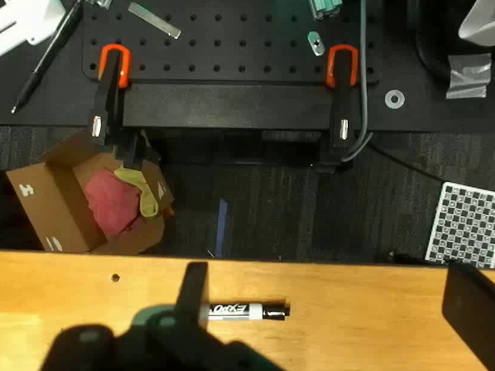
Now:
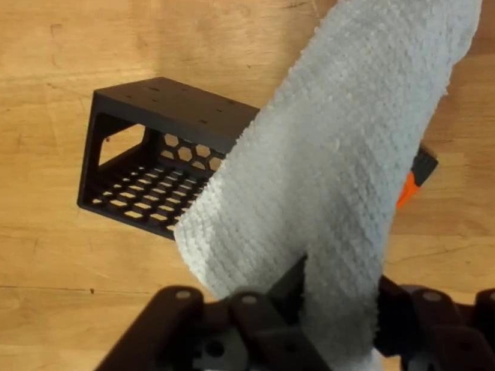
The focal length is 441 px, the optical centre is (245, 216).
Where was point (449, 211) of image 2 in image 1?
out of view
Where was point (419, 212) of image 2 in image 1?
out of view
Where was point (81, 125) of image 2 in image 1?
out of view
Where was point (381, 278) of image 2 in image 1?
on the gripper
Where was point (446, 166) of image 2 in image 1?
out of view
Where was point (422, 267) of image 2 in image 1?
out of view
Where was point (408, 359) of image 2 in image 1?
on the gripper
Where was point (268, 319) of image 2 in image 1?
on the gripper
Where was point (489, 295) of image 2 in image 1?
on the gripper
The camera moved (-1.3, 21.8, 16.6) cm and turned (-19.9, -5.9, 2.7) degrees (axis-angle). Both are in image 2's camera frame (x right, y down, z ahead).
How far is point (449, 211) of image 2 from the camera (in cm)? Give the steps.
Same point in image 1: out of view, so can't triangulate
Depth ≈ 39.2 cm
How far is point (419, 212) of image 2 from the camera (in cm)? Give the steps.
Same point in image 1: out of view, so can't triangulate
Depth ≈ 39.6 cm
